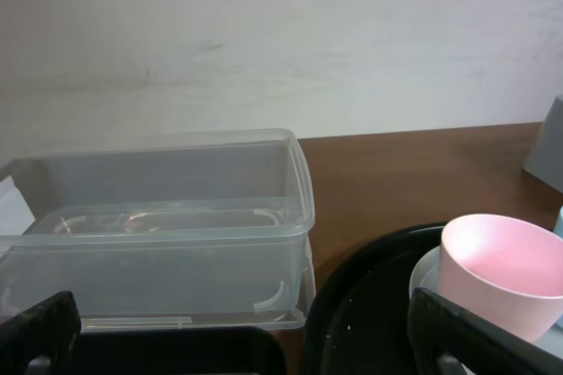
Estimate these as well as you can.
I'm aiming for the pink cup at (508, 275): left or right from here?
right
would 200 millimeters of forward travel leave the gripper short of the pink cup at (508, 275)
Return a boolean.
false
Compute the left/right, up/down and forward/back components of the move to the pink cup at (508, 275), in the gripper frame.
188 millimeters right, then 89 millimeters down, then 117 millimeters forward
